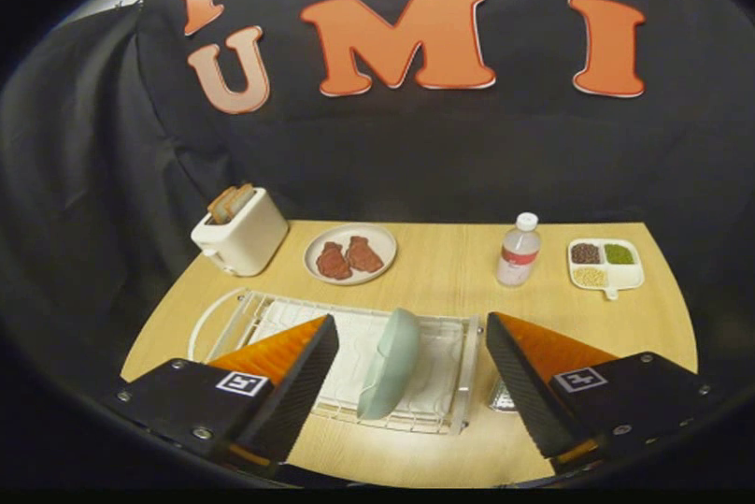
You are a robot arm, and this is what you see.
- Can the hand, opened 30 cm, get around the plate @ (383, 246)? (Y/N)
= Y
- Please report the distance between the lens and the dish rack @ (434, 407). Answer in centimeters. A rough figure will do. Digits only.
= 35
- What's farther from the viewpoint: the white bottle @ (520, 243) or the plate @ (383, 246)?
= plate
